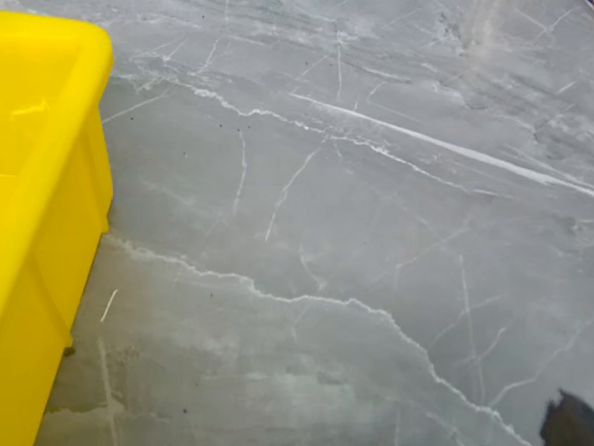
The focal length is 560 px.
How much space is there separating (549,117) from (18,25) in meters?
0.24

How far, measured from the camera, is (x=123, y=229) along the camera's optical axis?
8.78 inches

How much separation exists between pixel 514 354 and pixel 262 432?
0.09 metres

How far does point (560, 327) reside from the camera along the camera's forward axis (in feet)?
0.70

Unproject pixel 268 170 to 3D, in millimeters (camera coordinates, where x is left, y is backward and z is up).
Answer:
(13, -245, 23)

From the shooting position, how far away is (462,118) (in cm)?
27.0

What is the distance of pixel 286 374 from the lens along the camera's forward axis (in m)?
0.20

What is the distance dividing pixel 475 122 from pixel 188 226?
0.469 ft

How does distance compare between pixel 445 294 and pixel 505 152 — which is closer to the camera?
pixel 445 294

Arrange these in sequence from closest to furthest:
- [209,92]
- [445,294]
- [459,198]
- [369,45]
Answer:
[445,294] < [459,198] < [209,92] < [369,45]

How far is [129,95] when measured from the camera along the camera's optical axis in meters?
0.27

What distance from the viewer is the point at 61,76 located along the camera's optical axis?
185mm

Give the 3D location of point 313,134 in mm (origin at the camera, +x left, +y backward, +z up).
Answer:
(-7, -258, 40)

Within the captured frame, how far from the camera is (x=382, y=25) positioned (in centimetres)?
31.0

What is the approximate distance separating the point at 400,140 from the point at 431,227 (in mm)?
46

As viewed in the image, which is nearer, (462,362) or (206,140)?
(462,362)

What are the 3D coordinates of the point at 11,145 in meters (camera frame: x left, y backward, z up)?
(0.111, -0.212, 0.029)

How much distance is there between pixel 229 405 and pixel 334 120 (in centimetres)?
12.9

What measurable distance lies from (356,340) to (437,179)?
80 mm

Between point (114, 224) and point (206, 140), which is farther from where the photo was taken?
point (206, 140)

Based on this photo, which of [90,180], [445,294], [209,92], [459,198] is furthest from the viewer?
[209,92]

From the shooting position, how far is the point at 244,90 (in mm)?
273

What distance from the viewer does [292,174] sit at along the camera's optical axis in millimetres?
244
